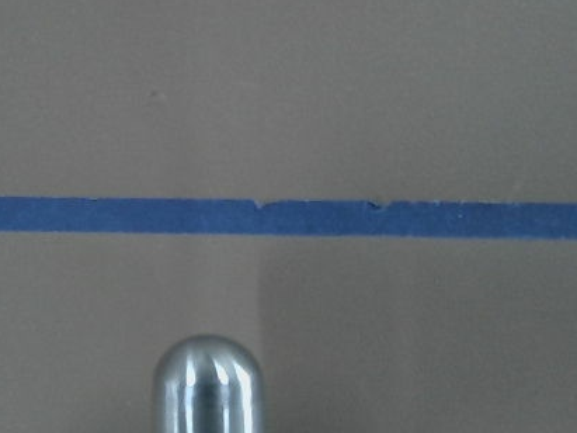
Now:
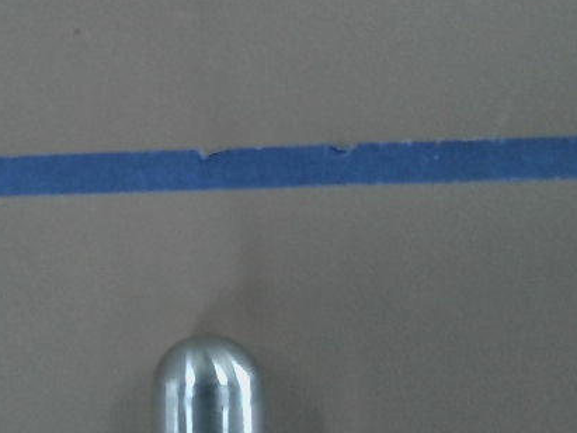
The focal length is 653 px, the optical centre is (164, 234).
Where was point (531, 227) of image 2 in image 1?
[539, 279]
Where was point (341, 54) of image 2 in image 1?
[381, 123]
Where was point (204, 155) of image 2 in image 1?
[259, 205]
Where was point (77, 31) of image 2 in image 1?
[154, 93]
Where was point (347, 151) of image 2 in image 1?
[383, 207]
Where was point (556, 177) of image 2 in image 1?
[562, 238]
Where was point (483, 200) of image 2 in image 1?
[499, 254]
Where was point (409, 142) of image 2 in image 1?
[436, 202]
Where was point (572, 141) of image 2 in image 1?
[576, 207]
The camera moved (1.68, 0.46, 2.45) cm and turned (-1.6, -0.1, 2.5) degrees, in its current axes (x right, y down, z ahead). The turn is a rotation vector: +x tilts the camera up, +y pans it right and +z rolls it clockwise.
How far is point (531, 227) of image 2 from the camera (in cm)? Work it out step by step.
In image 1: (539, 279)
Lens distortion: small
Without the rotation = (539, 279) rotated by (1.6, 0.1, -2.5) degrees = (541, 244)
Parallax in y = 244 - 227 = 17 px
Pixels from centre = 244 - 234 = 10 px
Depth = (focal length * move down - pixels from centre * move ahead) / parallax = (653 * 0.46 - 10 * 2.45) / 17 = (300.38 - 24.5) / 17 = 275.88 / 17 = 16.2 cm
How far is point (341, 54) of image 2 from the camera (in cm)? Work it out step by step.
In image 1: (381, 123)
Lens distortion: small
Without the rotation = (381, 123) rotated by (1.6, 0.1, -2.5) degrees = (378, 95)
Parallax in y = 95 - 54 = 41 px
Pixels from centre = 95 - 234 = -139 px
Depth = (focal length * move down - pixels from centre * move ahead) / parallax = (653 * 0.46 - (-139) * 2.45) / 41 = (300.38 - (-340.55)) / 41 = 640.93 / 41 = 15.6 cm
